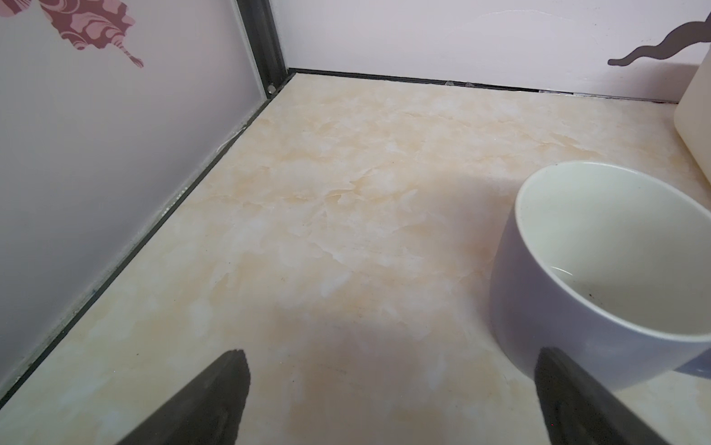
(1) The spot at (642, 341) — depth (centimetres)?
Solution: 9.6 centimetres
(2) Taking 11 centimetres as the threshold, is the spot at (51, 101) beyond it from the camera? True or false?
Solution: True
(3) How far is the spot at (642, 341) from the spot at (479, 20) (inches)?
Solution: 14.9 inches
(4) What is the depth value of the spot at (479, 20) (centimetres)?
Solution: 34.9 centimetres
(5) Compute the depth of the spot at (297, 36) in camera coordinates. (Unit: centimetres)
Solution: 43.1 centimetres
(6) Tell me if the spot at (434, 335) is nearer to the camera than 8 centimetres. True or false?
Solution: False
